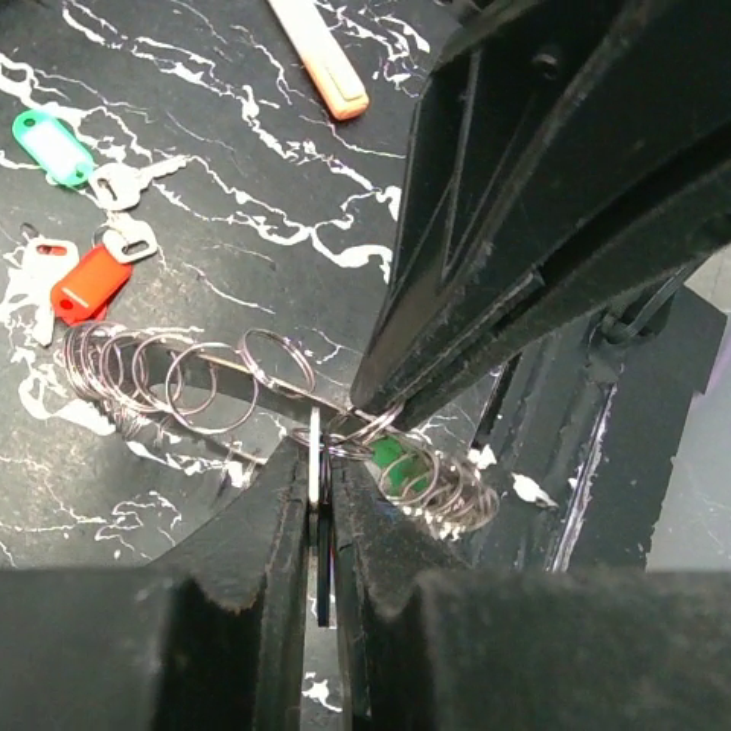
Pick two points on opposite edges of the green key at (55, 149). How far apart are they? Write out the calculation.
True span ~ 4.9 cm
Edges: (22, 113), (85, 180)
Span in the image = sqrt((85 - 22)**2 + (180 - 113)**2) = 92 px
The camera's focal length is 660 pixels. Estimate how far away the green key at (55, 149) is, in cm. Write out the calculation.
Distance from the camera = focal length * true span / span in the image = 660 * 4.9 / 92 = 35.2 cm
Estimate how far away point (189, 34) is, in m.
0.38
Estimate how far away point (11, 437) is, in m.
0.30
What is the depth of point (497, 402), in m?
0.38
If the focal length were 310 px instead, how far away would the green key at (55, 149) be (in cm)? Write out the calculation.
Distance from the camera = focal length * true span / span in the image = 310 * 4.9 / 92 = 16.5 cm
